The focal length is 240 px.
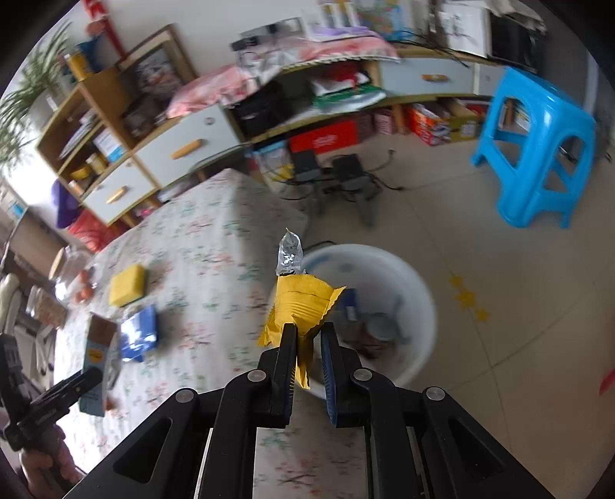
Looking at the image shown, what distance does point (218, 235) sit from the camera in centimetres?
34.9

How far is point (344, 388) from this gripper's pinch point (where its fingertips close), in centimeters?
6.0

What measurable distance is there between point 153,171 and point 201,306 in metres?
0.743

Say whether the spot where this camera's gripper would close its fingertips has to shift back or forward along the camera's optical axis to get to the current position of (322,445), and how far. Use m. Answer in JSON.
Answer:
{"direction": "forward", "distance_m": 0.085}

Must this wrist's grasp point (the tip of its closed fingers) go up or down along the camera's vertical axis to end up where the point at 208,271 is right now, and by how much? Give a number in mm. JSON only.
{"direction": "up", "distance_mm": 35}

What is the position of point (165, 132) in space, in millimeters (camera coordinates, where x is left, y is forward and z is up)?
(493, 601, 473)

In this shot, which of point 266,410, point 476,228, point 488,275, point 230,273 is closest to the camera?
point 266,410

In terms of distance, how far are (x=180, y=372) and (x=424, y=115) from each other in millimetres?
1082

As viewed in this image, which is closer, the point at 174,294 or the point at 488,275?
the point at 174,294

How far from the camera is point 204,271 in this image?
322 mm

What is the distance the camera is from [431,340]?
0.222m

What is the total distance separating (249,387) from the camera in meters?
0.068

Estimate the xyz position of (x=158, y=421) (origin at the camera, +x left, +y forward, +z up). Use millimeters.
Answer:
(44, 49, -45)

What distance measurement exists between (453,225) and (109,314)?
35.62 inches

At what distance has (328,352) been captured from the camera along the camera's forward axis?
90 millimetres

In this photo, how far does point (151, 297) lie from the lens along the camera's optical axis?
0.330 metres

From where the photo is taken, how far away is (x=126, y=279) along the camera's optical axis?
0.329 m

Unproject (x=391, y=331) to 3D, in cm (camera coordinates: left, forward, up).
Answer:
(-12.5, 33.4, -9.2)

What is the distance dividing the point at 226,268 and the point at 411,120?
39.20 inches

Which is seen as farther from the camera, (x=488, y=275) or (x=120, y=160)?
(x=120, y=160)

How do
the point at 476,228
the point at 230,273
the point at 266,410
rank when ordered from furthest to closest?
the point at 476,228 > the point at 230,273 > the point at 266,410

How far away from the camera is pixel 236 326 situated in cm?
26.5

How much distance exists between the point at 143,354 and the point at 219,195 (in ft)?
1.009

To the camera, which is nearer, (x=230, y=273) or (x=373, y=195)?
(x=230, y=273)

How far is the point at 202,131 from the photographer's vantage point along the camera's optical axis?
2.114 feet

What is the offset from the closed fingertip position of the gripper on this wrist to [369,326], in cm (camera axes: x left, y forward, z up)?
(-8.9, 20.5, -4.6)

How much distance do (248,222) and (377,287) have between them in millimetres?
224
